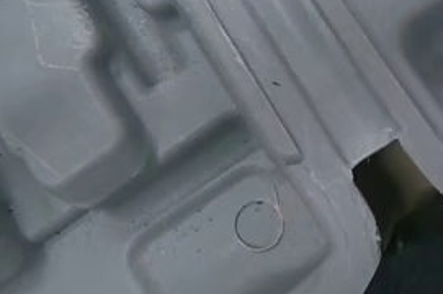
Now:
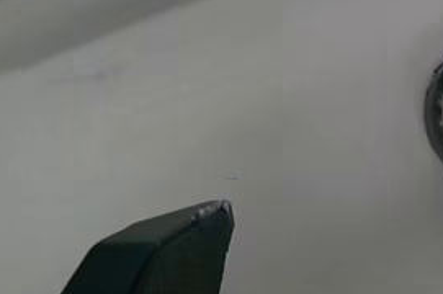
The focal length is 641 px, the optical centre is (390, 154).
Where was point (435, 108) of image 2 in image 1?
out of view
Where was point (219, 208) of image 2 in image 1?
on the gripper
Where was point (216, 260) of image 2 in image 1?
on the gripper
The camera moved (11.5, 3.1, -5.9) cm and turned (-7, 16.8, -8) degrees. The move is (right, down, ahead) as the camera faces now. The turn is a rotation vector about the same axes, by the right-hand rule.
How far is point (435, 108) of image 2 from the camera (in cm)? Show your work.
In image 1: out of view, so can't triangulate
Estimated depth ≈ 18.1 cm
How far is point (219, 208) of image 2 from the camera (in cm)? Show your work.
In image 1: it moves with the camera, so can't triangulate
Estimated depth ≈ 10.1 cm
